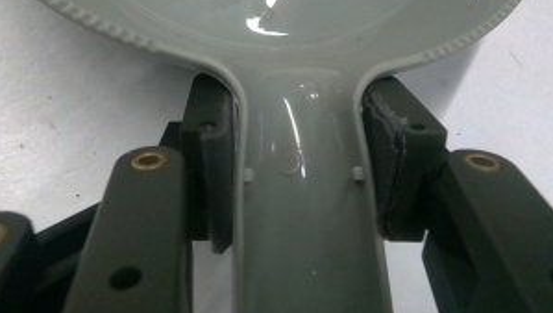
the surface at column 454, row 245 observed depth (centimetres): 7
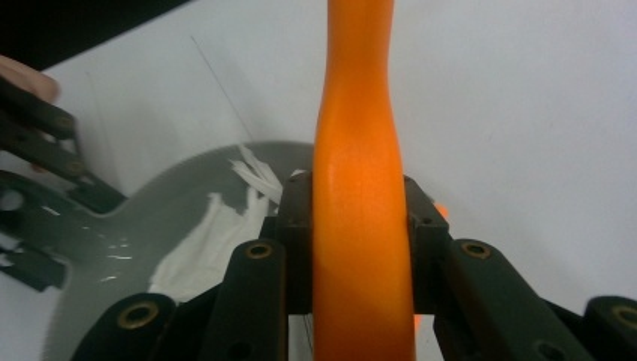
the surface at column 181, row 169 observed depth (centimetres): 17
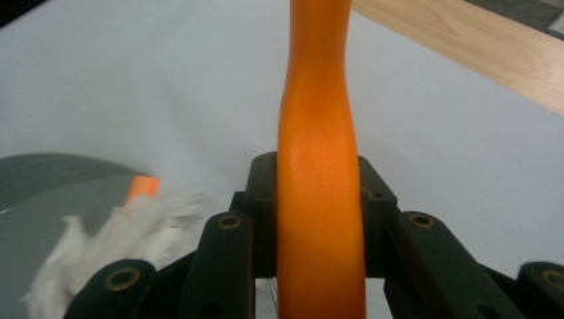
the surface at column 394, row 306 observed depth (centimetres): 7
